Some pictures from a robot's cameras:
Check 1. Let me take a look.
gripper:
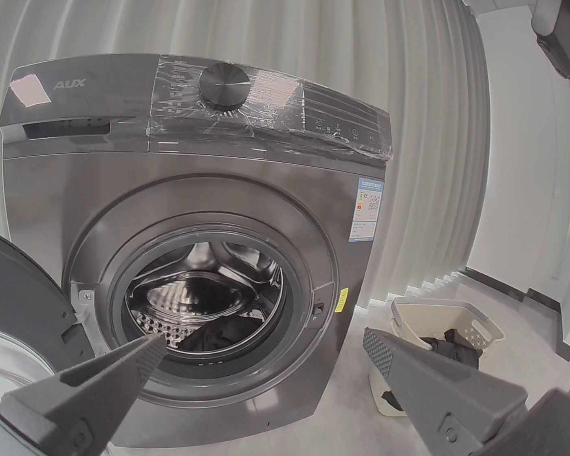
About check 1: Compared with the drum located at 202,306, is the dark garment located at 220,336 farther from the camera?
no
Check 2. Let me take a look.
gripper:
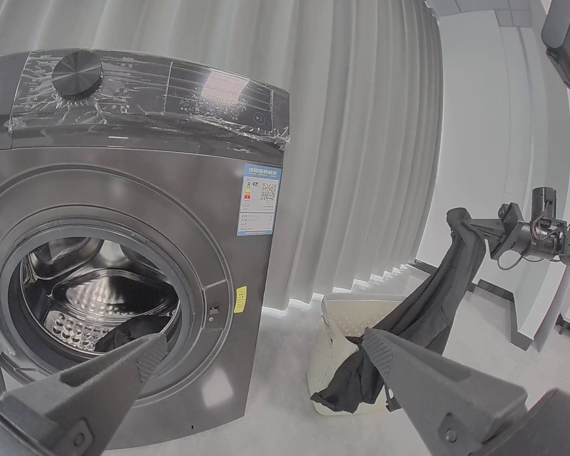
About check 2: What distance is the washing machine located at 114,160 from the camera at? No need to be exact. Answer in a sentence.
In camera coordinates, the washing machine located at 114,160 has a depth of 0.19 m.
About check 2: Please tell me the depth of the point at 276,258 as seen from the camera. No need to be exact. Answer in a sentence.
The camera is separated from the point at 276,258 by 1.01 m.
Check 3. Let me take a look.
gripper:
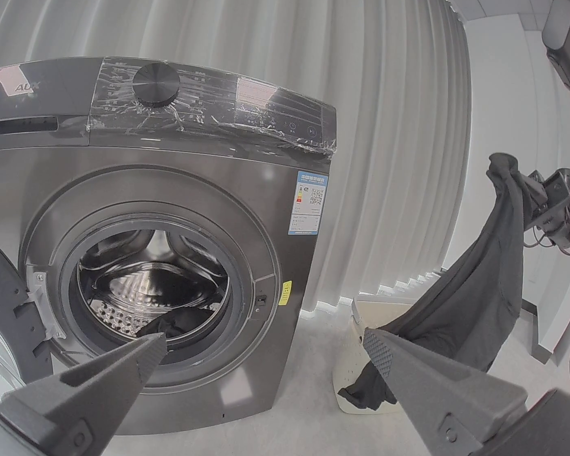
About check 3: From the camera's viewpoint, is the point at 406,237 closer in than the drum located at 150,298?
no
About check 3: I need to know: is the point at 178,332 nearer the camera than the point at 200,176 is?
no
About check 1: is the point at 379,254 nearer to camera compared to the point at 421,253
yes
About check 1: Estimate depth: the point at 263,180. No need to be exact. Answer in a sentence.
From the lens, the point at 263,180 is about 0.27 m away.
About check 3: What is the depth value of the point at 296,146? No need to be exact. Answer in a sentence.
Seen from the camera, the point at 296,146 lies at a depth of 0.32 m.
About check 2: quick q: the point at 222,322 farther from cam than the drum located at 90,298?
no
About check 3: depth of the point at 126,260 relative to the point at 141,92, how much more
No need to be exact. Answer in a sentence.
Along the optical axis, the point at 126,260 lies beyond the point at 141,92 by 0.31 m.
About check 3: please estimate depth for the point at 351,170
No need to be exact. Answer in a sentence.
The range from the camera to the point at 351,170 is 0.99 m.
